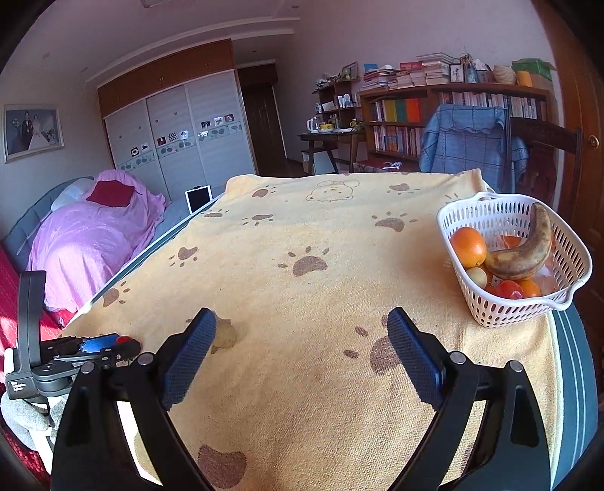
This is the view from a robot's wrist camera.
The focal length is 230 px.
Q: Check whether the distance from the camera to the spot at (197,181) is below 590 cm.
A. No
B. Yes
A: B
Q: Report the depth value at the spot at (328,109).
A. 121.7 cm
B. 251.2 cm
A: B
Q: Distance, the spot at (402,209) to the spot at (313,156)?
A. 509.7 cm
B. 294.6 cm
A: B
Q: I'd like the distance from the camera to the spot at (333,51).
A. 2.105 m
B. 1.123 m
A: A
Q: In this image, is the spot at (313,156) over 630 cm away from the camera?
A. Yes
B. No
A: B
